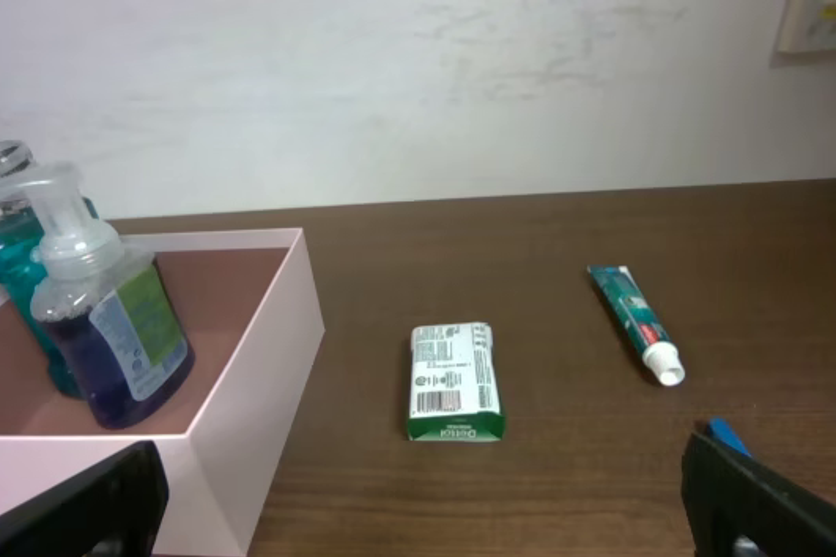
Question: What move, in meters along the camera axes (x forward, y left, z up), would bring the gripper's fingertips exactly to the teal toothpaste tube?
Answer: 0.325, -0.167, 0.039

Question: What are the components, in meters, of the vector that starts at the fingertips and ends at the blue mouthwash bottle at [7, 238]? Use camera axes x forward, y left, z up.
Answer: 0.212, 0.244, 0.061

